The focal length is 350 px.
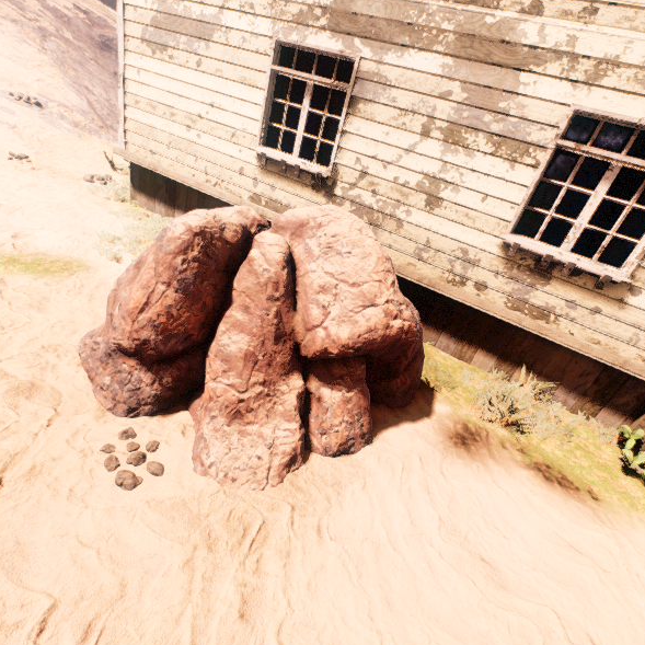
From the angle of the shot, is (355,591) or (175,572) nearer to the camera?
(175,572)

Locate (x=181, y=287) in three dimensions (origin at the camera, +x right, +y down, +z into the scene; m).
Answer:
(-1.10, -0.27, 2.76)

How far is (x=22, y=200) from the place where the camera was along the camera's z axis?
6.31 m

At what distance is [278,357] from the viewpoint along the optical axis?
301 cm

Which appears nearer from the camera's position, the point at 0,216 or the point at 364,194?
the point at 364,194

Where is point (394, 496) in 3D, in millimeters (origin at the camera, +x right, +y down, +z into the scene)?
(607, 1456, 2896)

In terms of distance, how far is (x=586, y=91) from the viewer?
3707 millimetres

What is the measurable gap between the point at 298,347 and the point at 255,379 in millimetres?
497

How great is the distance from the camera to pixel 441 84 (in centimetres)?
430

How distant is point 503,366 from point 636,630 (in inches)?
122

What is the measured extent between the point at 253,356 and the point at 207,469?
3.00ft

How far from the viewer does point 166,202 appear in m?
7.24

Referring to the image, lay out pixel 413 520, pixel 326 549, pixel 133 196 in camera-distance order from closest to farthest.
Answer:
pixel 326 549
pixel 413 520
pixel 133 196

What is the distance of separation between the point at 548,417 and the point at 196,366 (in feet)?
14.3

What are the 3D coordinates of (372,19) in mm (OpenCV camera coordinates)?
(637, -3804, 4444)

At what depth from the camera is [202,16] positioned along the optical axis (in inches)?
217

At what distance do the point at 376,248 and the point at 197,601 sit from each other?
310 cm

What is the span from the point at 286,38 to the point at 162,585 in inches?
246

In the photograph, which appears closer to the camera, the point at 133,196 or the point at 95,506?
the point at 95,506

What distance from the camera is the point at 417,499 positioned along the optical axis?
2.96 metres

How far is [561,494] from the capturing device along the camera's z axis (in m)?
3.45

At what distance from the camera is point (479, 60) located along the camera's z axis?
4.05 metres

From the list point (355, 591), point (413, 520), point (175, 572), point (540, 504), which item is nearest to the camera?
point (175, 572)
